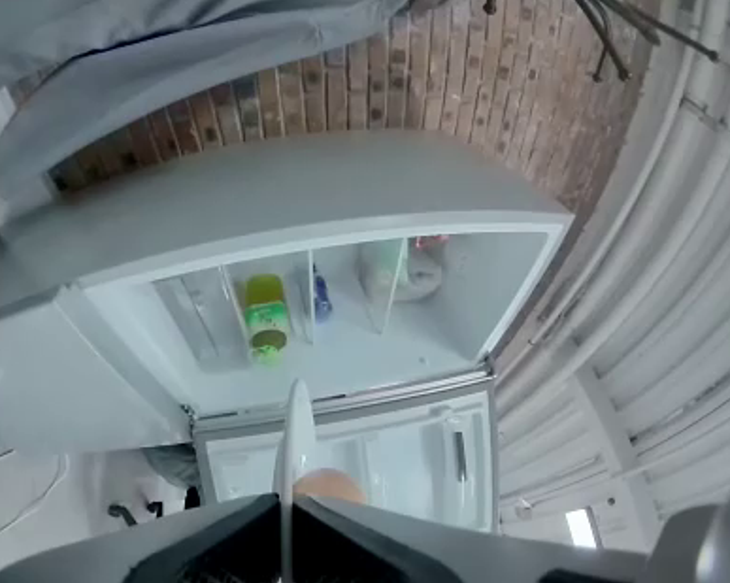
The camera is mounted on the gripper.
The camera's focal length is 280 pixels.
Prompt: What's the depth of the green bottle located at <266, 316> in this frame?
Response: ~27.1 inches.

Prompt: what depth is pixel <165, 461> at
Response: ~37.0 inches.

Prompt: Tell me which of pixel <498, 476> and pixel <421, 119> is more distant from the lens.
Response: Pixel <421, 119>.

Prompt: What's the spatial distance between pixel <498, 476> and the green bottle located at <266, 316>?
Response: ~30.4 inches.

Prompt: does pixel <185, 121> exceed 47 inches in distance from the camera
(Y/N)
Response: N.

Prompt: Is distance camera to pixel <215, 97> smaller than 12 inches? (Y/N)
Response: N.

